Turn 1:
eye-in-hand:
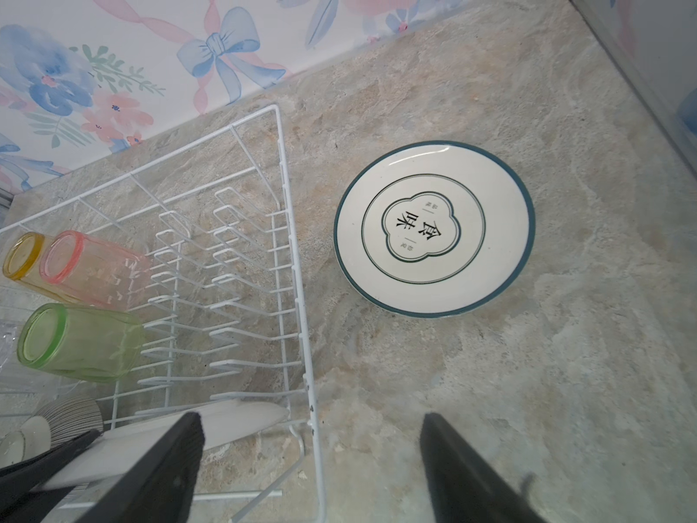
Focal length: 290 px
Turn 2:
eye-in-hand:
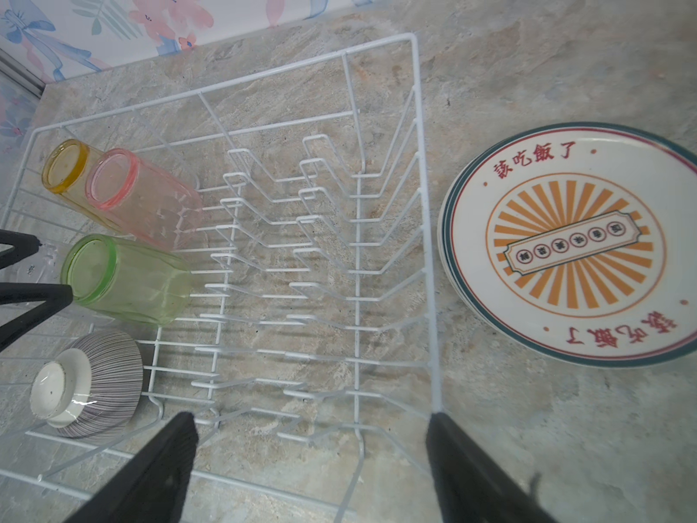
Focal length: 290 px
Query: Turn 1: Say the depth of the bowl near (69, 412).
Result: Approx. 29.2 centimetres
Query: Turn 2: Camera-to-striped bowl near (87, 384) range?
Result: Approx. 25.2 centimetres
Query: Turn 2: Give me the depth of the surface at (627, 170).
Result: Approx. 26.0 centimetres
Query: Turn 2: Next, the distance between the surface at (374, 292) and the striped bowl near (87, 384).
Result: Approx. 29.1 centimetres
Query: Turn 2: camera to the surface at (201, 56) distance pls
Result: Approx. 45.8 centimetres
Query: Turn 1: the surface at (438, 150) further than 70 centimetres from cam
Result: No
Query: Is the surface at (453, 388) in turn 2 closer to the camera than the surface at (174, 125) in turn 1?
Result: Yes
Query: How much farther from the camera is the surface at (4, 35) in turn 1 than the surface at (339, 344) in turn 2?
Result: 8.8 centimetres
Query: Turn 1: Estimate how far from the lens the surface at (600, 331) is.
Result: Approx. 26.6 centimetres
